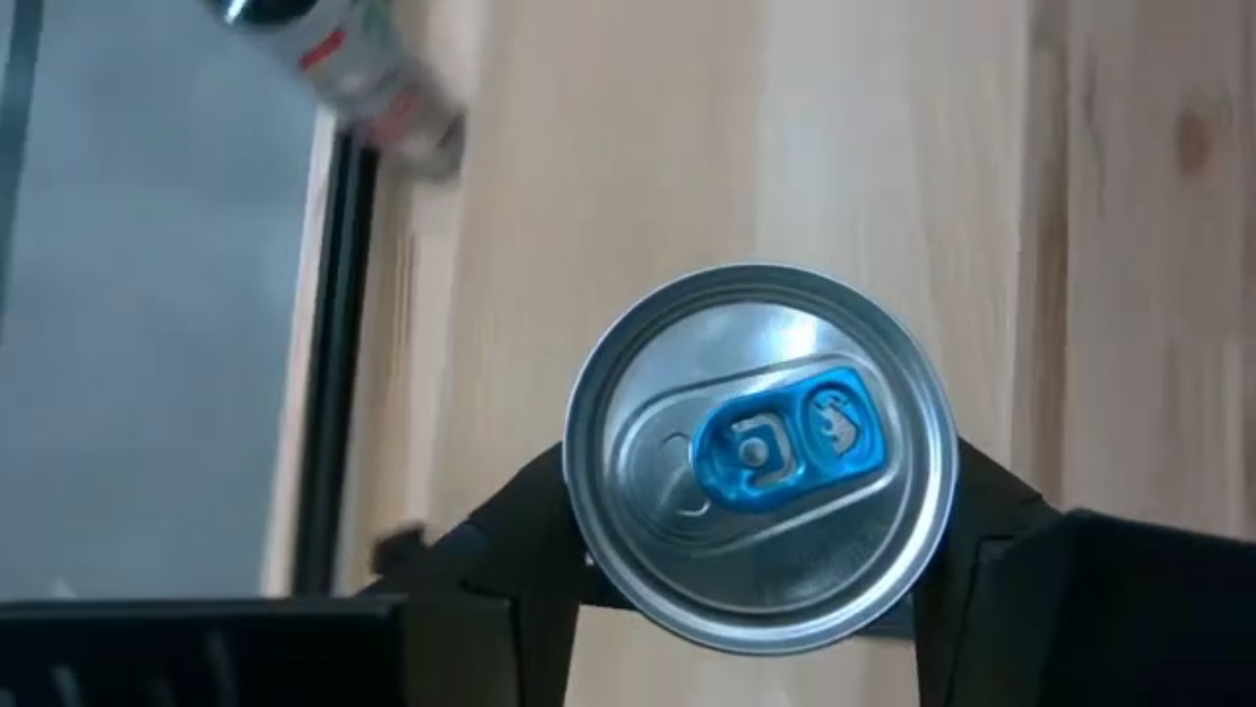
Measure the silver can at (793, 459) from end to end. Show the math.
Physical span ≈ 4.8 cm
Endpoints: (564, 459), (956, 459)
Apparent span = 956 − 564 = 392 px
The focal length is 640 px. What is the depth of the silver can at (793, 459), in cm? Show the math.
Depth = focal length × physical span / apparent span = 640 × 4.8 / 392 = 7.8 cm
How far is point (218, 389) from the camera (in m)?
1.277
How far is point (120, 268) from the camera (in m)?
1.323
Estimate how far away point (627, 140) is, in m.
0.229
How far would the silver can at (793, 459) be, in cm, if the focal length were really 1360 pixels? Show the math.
Depth = focal length × physical span / apparent span = 1360 × 4.8 / 392 = 16.7 cm
